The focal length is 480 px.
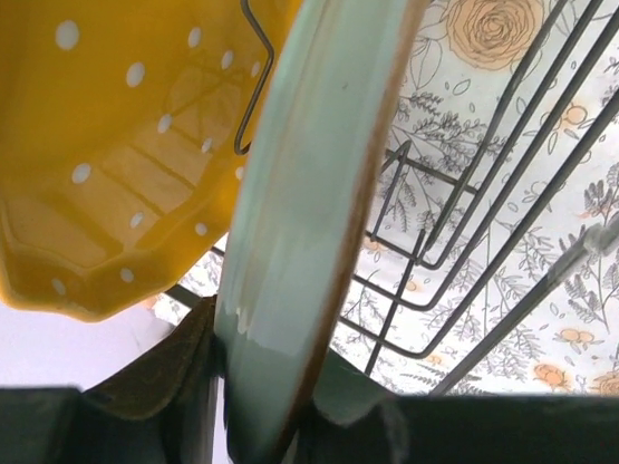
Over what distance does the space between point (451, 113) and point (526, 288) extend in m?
0.12

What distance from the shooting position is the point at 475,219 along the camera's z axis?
28.4 cm

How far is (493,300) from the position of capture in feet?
1.04

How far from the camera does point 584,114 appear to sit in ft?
0.73

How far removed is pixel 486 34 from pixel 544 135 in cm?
5.1

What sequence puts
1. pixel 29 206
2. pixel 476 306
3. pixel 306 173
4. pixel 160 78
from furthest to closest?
pixel 476 306
pixel 160 78
pixel 29 206
pixel 306 173

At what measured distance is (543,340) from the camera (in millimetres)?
318

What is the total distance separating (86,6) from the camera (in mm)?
127

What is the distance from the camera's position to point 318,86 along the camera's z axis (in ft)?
0.23

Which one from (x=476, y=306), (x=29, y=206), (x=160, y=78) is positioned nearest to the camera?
(x=29, y=206)

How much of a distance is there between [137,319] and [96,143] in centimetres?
47.6

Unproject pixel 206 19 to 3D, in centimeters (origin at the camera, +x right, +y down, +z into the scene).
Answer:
(-3.8, -7.9, 17.7)

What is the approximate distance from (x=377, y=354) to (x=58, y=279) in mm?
308

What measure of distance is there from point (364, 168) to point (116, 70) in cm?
11.6

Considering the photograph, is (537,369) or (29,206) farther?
(537,369)

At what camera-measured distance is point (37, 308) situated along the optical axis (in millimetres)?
143

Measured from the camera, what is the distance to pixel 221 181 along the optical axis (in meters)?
0.25

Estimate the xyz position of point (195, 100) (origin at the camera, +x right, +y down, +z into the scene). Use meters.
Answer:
(-0.048, -0.054, 0.196)

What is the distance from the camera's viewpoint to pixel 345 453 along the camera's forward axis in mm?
47

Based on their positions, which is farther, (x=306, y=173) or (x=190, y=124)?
(x=190, y=124)

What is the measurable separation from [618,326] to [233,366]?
0.27 m

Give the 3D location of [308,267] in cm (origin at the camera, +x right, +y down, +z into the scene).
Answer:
(0.0, 0.5, 7.2)

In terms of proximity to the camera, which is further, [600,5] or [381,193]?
[381,193]
